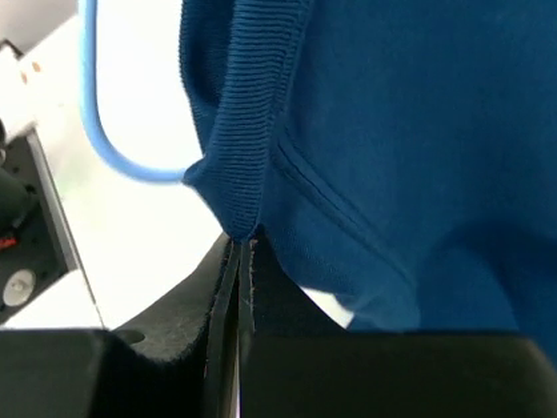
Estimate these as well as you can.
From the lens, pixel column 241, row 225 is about 4.8 inches away.
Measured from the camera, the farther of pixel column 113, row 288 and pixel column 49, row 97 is pixel column 49, row 97.
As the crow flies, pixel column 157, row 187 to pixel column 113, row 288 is 3.2 inches.
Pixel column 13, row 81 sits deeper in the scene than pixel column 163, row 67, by 4.2 inches.
